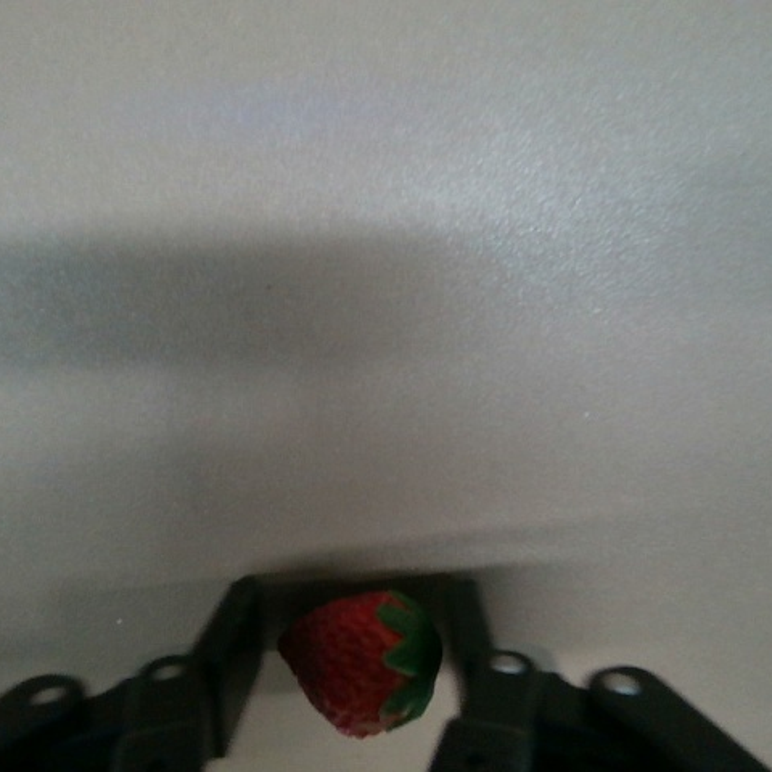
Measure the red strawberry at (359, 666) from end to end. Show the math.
Physical size ≈ 3.2 cm
Edge pixels: (309, 697), (430, 623)
Size in pixels = sqrt((430 - 309)^2 + (697 - 623)^2) = 142 px
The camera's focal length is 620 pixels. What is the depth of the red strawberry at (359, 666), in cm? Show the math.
Distance from the camera = focal length * physical size / size in pixels = 620 * 3.2 / 142 = 14.0 cm
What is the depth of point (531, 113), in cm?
13.6
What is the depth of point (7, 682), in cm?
15.7
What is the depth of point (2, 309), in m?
0.14
